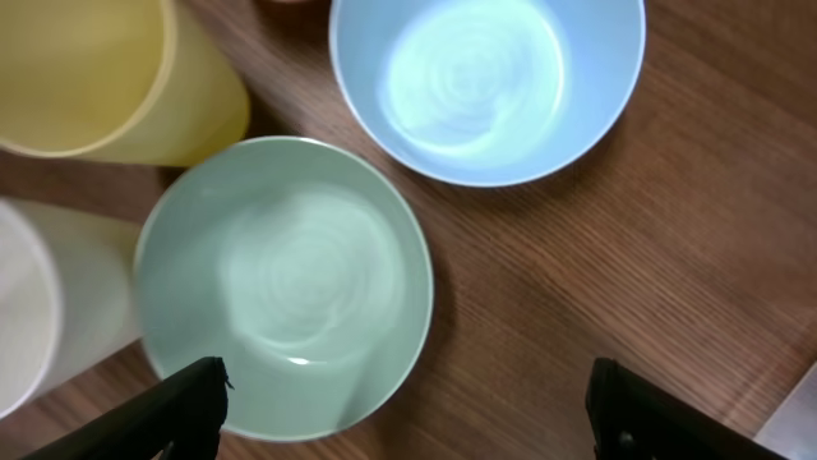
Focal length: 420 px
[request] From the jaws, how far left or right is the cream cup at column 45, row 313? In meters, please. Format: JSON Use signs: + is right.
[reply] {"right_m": -0.113}
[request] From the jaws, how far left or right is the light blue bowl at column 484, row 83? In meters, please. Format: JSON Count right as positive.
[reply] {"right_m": 0.037}
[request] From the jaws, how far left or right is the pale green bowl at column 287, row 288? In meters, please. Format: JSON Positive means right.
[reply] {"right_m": -0.061}
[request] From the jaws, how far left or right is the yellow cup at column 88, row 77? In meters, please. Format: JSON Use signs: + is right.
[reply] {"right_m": -0.140}
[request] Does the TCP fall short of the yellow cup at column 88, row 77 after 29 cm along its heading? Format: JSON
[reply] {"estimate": false}
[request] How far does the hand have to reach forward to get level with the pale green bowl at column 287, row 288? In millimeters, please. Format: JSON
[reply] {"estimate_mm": 105}
